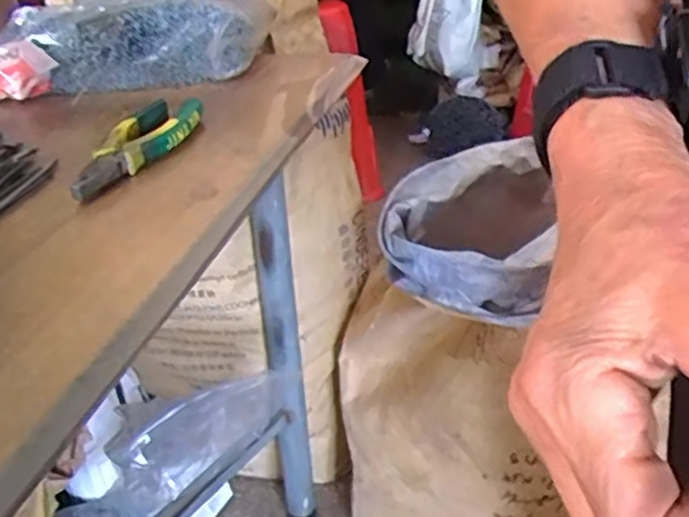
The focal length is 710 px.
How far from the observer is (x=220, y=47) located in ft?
2.054

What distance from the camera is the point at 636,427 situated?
179mm

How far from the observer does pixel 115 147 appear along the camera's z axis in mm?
485

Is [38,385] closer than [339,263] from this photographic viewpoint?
Yes

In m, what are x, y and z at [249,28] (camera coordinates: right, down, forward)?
(-0.088, -0.212, 0.650)

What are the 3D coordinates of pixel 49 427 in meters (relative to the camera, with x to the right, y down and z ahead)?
(-0.111, 0.064, 0.261)

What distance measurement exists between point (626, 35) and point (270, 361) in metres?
0.658

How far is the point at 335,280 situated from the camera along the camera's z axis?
0.885 meters

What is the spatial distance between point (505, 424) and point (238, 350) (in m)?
0.319

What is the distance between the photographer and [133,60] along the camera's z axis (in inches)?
24.71

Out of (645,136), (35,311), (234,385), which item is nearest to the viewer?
(645,136)

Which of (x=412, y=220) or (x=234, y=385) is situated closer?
(x=234, y=385)

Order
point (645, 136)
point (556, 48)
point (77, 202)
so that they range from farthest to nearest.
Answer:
point (77, 202) → point (556, 48) → point (645, 136)

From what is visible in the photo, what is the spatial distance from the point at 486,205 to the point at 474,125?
1.175 meters

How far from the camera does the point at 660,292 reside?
184 mm

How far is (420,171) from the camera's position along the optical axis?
2.728ft

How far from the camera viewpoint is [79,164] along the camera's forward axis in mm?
499

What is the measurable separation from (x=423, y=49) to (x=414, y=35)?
0.171 feet

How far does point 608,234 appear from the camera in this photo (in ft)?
0.663

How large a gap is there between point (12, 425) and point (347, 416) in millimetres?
681

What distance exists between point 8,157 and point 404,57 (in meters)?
2.044

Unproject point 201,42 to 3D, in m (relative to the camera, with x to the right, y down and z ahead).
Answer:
(-0.129, -0.194, 0.629)

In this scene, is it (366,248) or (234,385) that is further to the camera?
(366,248)
